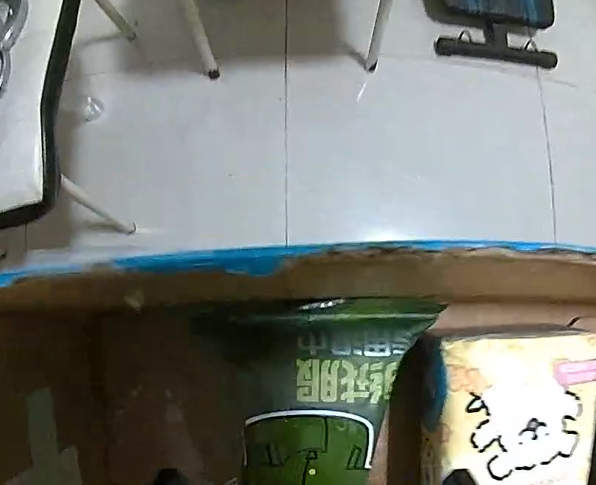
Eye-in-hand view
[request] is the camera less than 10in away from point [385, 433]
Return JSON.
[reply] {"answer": true}
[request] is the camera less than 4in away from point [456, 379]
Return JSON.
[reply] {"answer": false}
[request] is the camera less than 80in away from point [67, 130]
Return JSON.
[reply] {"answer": true}
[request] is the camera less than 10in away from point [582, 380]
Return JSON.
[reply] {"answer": true}
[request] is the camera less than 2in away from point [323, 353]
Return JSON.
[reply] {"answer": false}
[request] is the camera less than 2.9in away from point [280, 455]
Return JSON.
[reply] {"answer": false}
